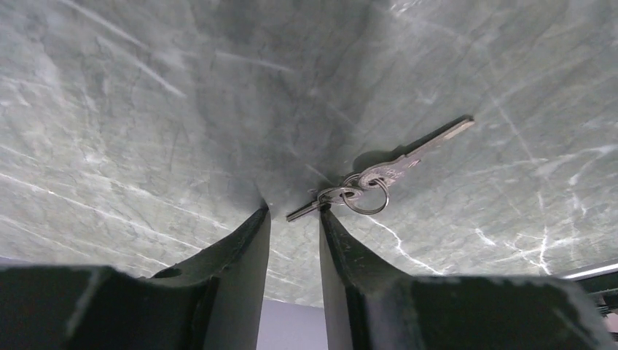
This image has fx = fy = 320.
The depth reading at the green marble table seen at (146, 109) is 9.8 centimeters.
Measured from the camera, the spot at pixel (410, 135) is 10.4 centimeters away.
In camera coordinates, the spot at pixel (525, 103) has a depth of 9.1 centimeters.
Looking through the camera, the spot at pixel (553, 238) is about 16.6 centimeters away.
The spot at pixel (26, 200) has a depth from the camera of 15.0 centimeters.
